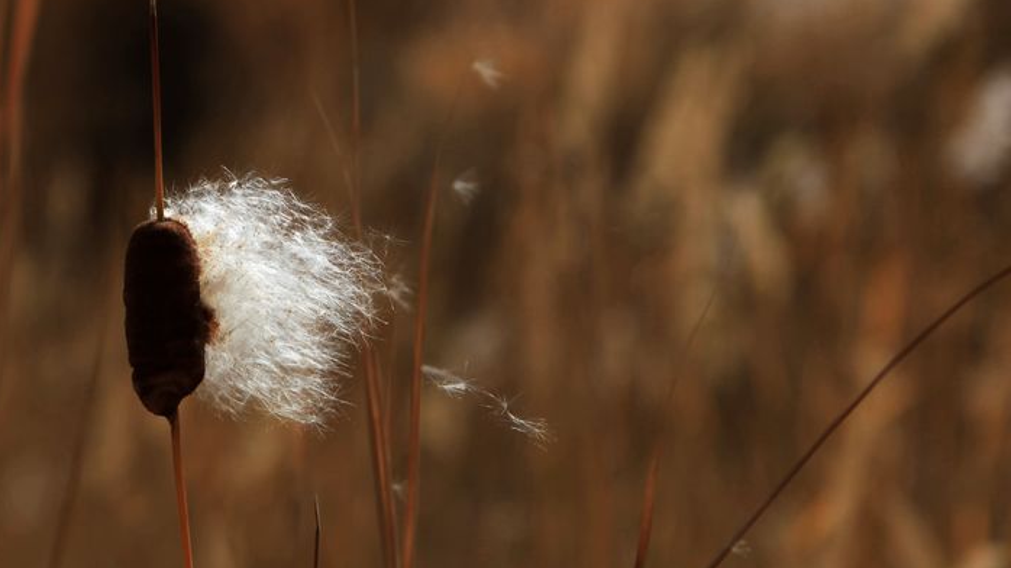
How far off is the slender brown stem located at (413,404) from whoever took this picture? Report lengths in mm.
Answer:
593 millimeters
How far off is the cattail seed head located at (246,302) from whoever took this picture? Report lengths in mm.
Answer:
557 millimeters
How far off is the surface at (288,244) from whoever took this picture? Report lengths in mm.
Answer:
565 millimeters
How far off is the surface at (323,270) from whoever took this picture? Report lengths in mm.
Answer:
567 millimeters
How far off is the surface at (228,396) from whoever took this picture? Report lengths in mm.
Answer:
562 millimeters
How far off is the surface at (209,218) from whoever took this picture? Report lengths in mm.
Answer:
564 millimeters
Please compute the straight-line distance between the surface at (288,244) and the cattail seed head located at (246,302). Report lengths in mm.
Answer:
21 millimeters
Estimate, in the real 3D scene, the distance from the surface at (209,218) to the slender brown stem located at (413,404). Report lengths in mm.
Answer:
81 millimeters
